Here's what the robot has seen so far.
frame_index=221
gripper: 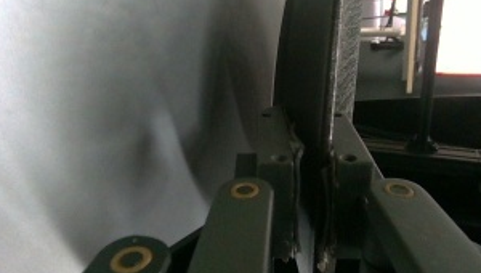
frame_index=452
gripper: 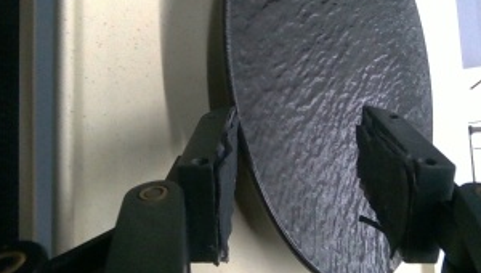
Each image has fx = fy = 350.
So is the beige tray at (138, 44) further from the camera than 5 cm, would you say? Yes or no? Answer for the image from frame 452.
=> Yes
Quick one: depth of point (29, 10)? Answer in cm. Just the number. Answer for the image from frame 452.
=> 10.1
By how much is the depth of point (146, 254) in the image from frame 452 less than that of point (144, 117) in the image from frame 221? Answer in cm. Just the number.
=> 5.5
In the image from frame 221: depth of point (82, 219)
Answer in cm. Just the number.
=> 9.5
